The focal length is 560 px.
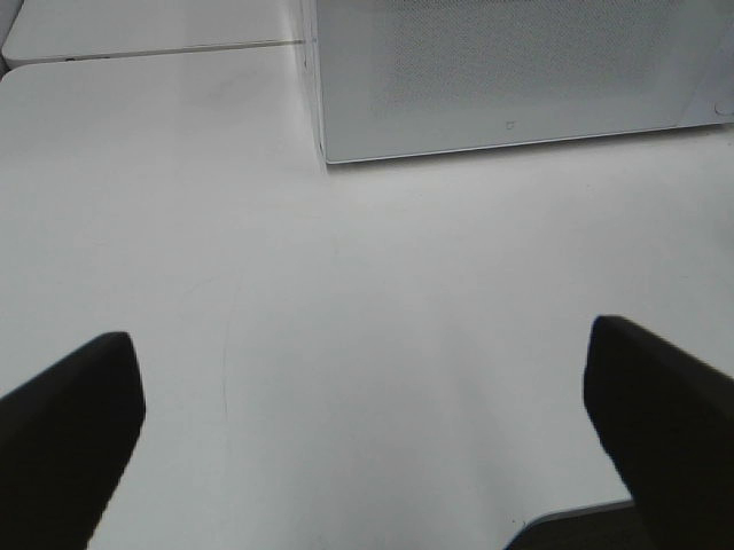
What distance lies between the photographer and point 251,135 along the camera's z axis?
0.57 m

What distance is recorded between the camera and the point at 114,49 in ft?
2.23

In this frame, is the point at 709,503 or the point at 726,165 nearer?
the point at 709,503

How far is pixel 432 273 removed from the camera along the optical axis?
18.04 inches

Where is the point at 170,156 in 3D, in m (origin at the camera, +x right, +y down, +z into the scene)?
(-0.190, -0.091, 0.554)

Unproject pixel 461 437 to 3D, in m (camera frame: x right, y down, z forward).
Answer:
(0.063, 0.122, 0.370)

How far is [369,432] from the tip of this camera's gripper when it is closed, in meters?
0.27

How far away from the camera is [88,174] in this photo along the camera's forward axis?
53.8cm

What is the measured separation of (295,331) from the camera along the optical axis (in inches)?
16.66

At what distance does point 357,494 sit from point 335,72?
305mm

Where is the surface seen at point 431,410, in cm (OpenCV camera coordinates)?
(4.5, 10.8, 38.2)

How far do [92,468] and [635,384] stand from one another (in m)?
0.10

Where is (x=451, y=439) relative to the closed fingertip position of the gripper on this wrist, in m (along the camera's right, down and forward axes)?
(0.056, 0.092, 0.248)

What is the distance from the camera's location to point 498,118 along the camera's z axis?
20.11 inches

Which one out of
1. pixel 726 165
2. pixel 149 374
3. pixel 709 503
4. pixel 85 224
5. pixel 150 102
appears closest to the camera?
pixel 709 503

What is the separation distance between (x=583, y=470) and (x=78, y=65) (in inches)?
25.91

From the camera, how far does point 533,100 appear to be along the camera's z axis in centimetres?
50.2

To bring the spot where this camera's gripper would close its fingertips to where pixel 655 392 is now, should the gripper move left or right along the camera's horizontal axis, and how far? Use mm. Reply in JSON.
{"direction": "right", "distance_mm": 50}

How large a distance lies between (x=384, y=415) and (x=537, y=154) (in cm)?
30.9

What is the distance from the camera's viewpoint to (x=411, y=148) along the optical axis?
0.52 meters

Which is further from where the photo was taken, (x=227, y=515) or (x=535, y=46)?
(x=535, y=46)

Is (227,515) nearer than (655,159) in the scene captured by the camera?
Yes

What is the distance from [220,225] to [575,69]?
333 mm

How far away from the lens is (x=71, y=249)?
47.7cm

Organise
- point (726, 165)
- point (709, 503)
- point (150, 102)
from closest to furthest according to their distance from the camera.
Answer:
point (709, 503) → point (726, 165) → point (150, 102)

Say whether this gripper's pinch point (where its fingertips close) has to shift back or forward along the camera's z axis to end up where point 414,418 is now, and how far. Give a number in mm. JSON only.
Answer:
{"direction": "forward", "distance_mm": 257}

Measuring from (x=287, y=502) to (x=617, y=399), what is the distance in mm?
282
